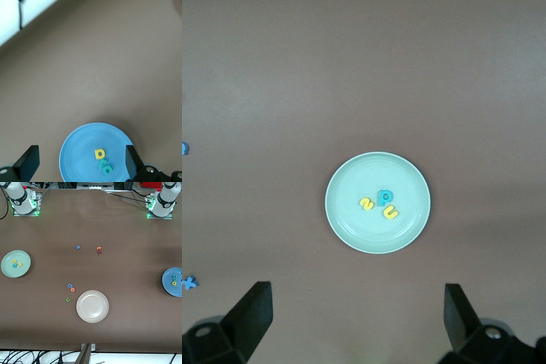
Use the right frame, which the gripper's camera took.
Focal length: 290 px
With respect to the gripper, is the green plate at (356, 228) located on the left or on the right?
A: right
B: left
B
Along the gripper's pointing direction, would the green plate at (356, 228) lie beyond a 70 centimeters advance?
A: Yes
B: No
B
